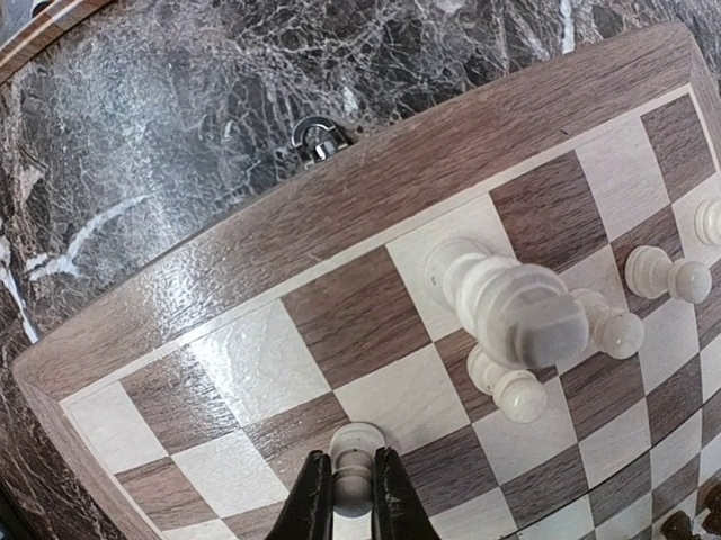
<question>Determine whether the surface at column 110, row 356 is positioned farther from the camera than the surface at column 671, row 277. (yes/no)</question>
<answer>Yes</answer>
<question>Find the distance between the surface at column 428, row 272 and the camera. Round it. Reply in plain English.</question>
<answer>4 inches from the camera.</answer>
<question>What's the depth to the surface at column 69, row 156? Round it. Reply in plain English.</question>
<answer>Depth: 5 inches.</answer>
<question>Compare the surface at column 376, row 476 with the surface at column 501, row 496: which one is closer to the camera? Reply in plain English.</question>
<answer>The closer one is the surface at column 376, row 476.</answer>
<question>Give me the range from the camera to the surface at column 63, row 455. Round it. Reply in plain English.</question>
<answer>4 inches or so.</answer>
